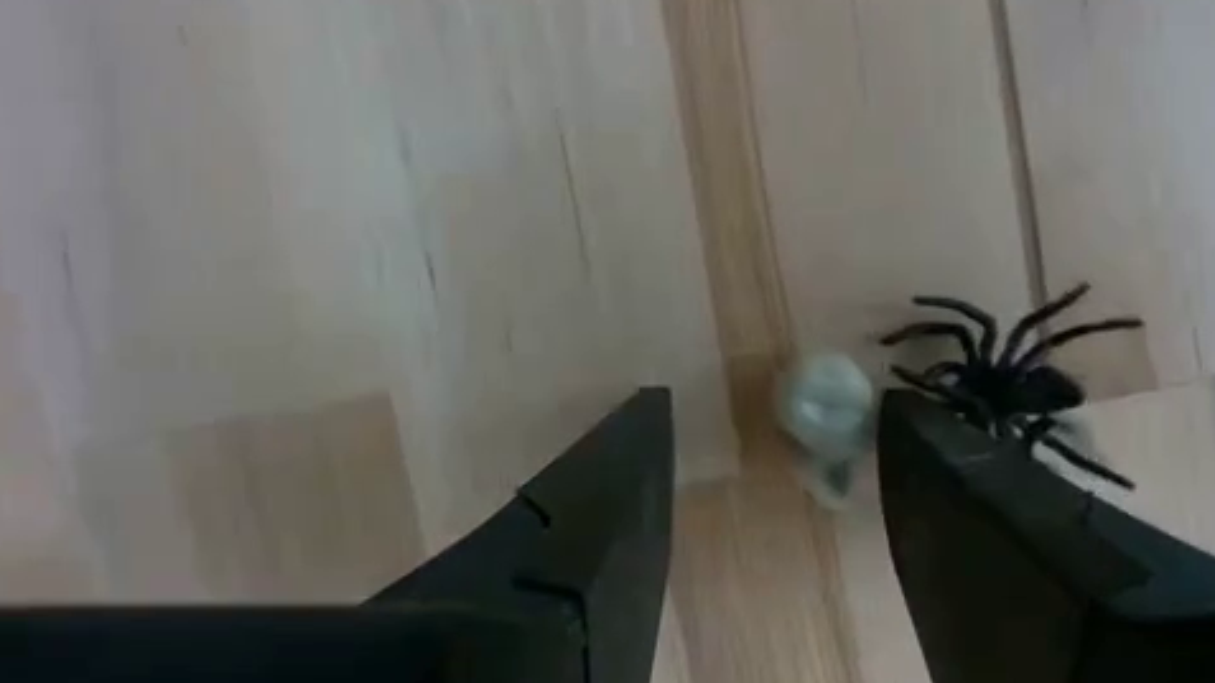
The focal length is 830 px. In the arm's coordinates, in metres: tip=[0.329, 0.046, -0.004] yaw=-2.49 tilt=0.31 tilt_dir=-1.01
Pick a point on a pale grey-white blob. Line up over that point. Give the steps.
Pale grey-white blob: pixel (824, 409)
Where the gripper would land: (792, 430)
Offset right in the image ≈ 0.005 m
Offset up in the image ≈ 0.003 m
Image right, in the arm's axes = (cos(yaw), sin(yaw)) = (cos(-2.49), sin(-2.49)) = (-0.795, -0.606)
Image up, in the arm's axes = (-sin(yaw), cos(yaw)) = (0.606, -0.795)
Move = offset right * image right + offset up * image up = 0.005 * (-0.795, -0.606) + 0.003 * (0.606, -0.795) = (-0.002, -0.005) m
Goal = tip + move = (0.329, 0.046) + (-0.002, -0.005) = (0.327, 0.041) m
Distance to move = sqrt((-0.002)^2 + (-0.005)^2) = 0.005 m
Lined up before the move (within 0.02 m)? 0.005 < 0.02, so yes
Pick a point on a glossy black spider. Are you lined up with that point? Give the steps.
Glossy black spider: pixel (1007, 383)
Where the gripper would land: (792, 430)
Offset right in the image ≈ 0.030 m
Offset up in the image ≈ 0.006 m
Image right, in the arm's axes = (cos(yaw), sin(yaw)) = (cos(-2.49), sin(-2.49)) = (-0.795, -0.606)
Image up, in the arm's axes = (-sin(yaw), cos(yaw)) = (0.606, -0.795)
Move = offset right * image right + offset up * image up = 0.030 * (-0.795, -0.606) + 0.006 * (0.606, -0.795) = (-0.020, -0.023) m
Goal = tip + move = (0.329, 0.046) + (-0.020, -0.023) = (0.309, 0.023) m
Distance to move = sqrt((-0.020)^2 + (-0.023)^2) = 0.030 m
Lined up (within 0.02 m)? 0.030 >= 0.02, so no
